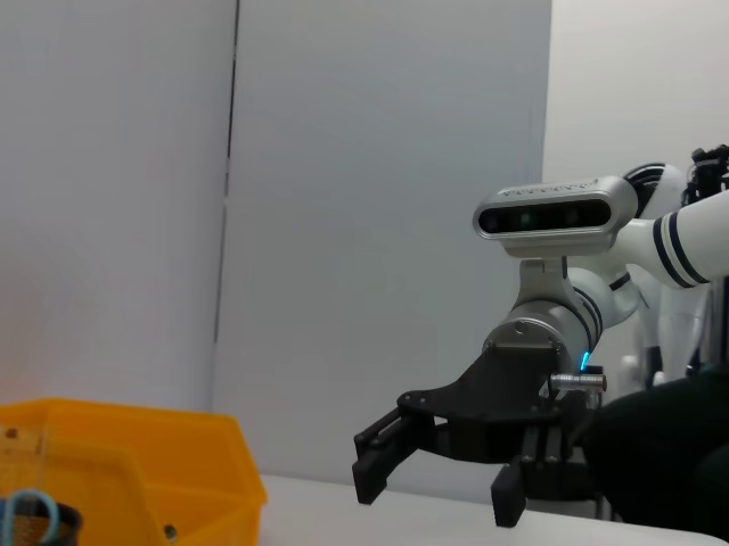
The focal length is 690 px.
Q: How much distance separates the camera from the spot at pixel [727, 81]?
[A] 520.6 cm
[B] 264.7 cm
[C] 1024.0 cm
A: [B] 264.7 cm
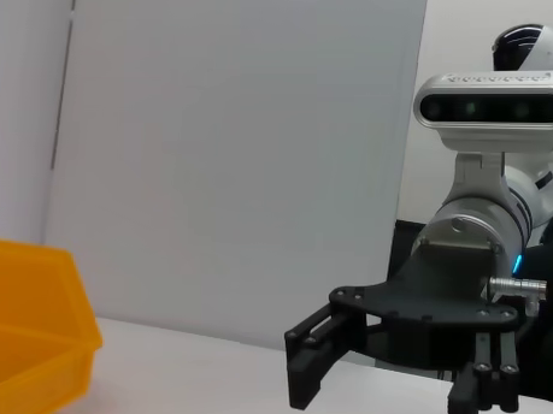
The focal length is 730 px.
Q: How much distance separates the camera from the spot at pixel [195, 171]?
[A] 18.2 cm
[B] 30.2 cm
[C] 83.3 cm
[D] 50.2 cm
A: [C] 83.3 cm
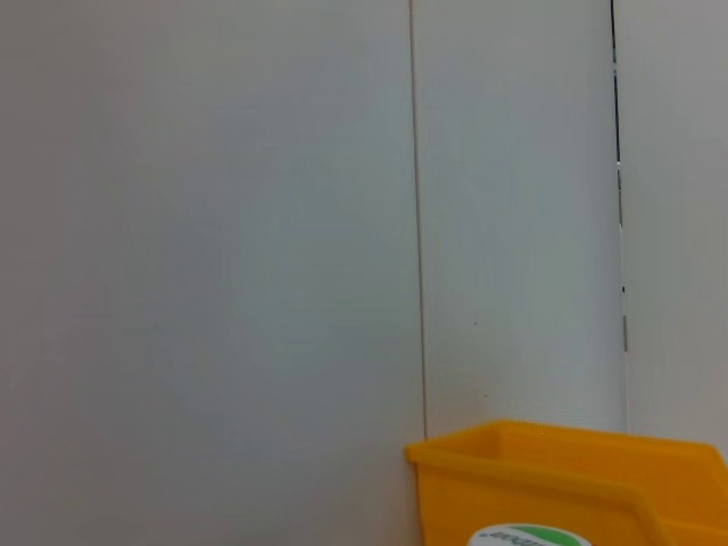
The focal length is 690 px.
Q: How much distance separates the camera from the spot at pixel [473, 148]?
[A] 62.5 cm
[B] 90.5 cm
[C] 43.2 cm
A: [A] 62.5 cm
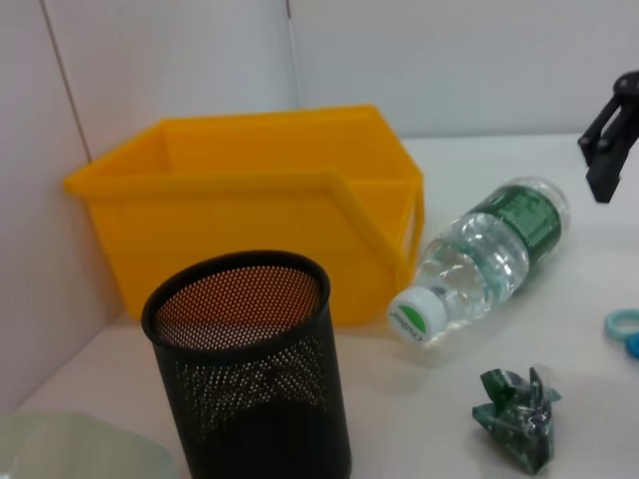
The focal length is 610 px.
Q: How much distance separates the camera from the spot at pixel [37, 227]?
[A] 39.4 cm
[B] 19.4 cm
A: [A] 39.4 cm
